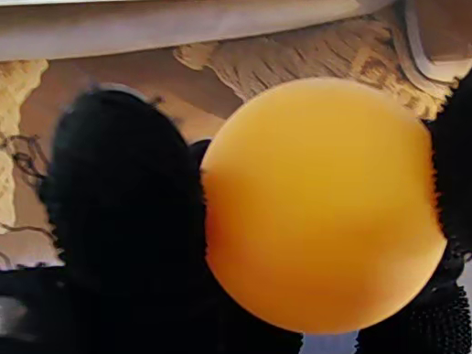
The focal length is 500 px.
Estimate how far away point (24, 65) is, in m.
0.49
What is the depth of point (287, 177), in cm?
8.7
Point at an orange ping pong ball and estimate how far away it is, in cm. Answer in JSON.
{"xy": [322, 204], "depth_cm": 8.6}
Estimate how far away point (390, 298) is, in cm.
9.2
